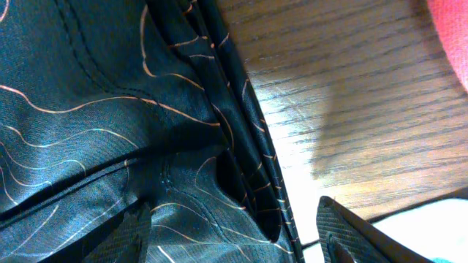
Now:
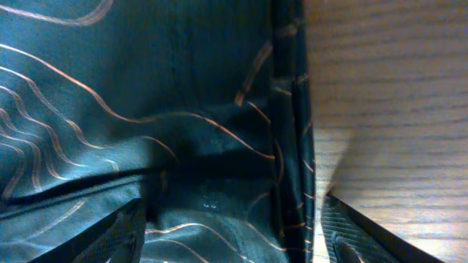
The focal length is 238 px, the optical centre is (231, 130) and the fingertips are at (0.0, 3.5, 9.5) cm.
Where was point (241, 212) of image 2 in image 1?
[191, 180]
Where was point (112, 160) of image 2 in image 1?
[73, 159]
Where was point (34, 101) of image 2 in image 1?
out of view
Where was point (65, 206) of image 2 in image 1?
[41, 212]
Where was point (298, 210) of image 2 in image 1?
[259, 170]
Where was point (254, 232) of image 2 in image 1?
[212, 197]
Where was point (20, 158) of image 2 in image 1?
out of view
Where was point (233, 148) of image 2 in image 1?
[178, 123]
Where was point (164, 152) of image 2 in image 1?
[119, 140]
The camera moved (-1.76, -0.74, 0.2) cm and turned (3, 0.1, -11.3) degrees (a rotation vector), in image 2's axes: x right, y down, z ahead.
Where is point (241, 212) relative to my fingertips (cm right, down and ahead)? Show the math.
In image 1: (191, 180)
Lens distortion: small
Corrected for the turn = (191, 180) rotated by (-3, -0.1, 11.3) degrees = (180, 184)
Disparity in x = 180 - 241 = -61 px
Pixels from centre = 180 - 231 = -51 px
Depth = (focal length · move right - pixels from centre · move ahead) / disparity = (238 · (-1.76) - (-51) · 0.2) / (-61) = (-418.88 - (-10.2)) / (-61) = -408.68 / (-61) = 6.7 cm
Right of the camera = (x - centre x) · depth / focal length = (241 - 231) · 6.7 / 238 = 0.3 cm
Down from the camera = (y - centre y) · depth / focal length = (212 - 130) · 6.7 / 238 = 2.3 cm
Offset = (right, down, depth) - fingertips = (0.3, 2.3, 6.7) - (0.0, 3.5, 9.5) = (0.3, -1.2, -2.8) cm
Would closing now pinch that exact spot? no
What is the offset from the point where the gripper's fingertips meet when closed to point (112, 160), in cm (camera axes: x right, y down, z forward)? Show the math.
In image 1: (73, 159)
Lens distortion: small
Corrected for the turn = (73, 159) rotated by (-3, -0.1, 11.3) degrees = (68, 140)
Disparity in x = 68 - 112 = -44 px
Pixels from centre = 68 - 231 = -163 px
Depth = (focal length · move right - pixels from centre · move ahead) / disparity = (238 · (-1.76) - (-163) · 0.2) / (-44) = (-418.88 - (-32.6)) / (-44) = -386.28 / (-44) = 8.8 cm
Right of the camera = (x - centre x) · depth / focal length = (112 - 231) · 8.8 / 238 = -4.4 cm
Down from the camera = (y - centre y) · depth / focal length = (160 - 130) · 8.8 / 238 = 1.1 cm
Offset = (right, down, depth) - fingertips = (-4.4, 1.1, 8.8) - (0.0, 3.5, 9.5) = (-4.4, -2.4, -0.7) cm
Would closing now pinch that exact spot? no
